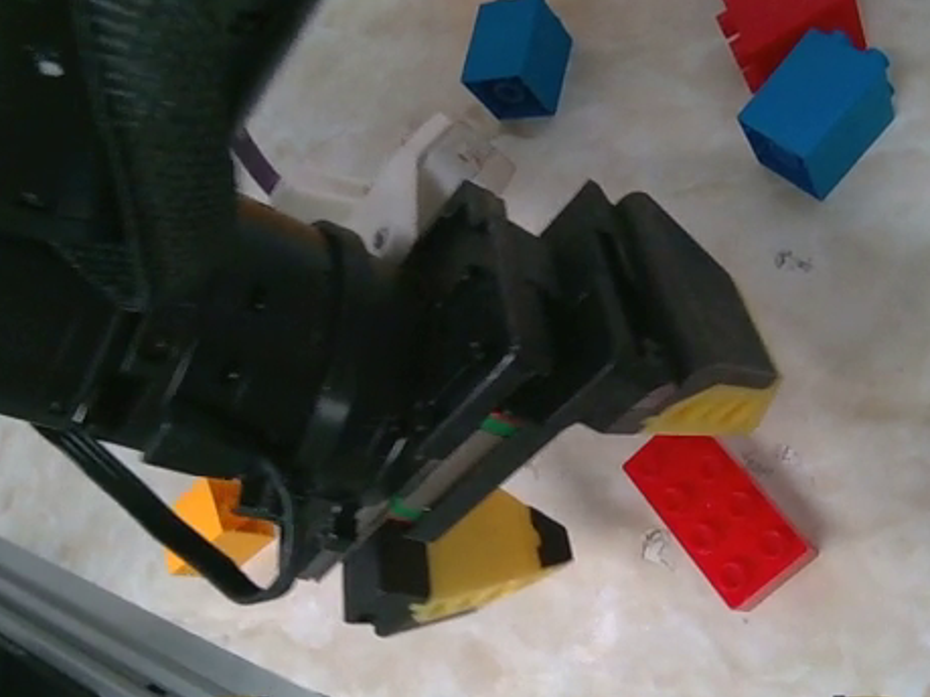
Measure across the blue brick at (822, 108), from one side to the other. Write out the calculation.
Actual span ≈ 4.3 cm
Edges: (776, 69), (869, 147)
Apparent span = √((869 − 776)² + (147 − 69)²) = 121 px
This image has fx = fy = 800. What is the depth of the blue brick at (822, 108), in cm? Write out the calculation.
Depth = focal length × actual span ÷ apparent span = 800 × 4.3 ÷ 121 = 28.4 cm
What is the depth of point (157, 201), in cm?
10.8
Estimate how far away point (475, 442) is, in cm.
16.2
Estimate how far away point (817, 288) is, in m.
0.282
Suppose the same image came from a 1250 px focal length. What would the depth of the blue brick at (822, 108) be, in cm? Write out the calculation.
Depth = focal length × actual span ÷ apparent span = 1250 × 4.3 ÷ 121 = 44.4 cm
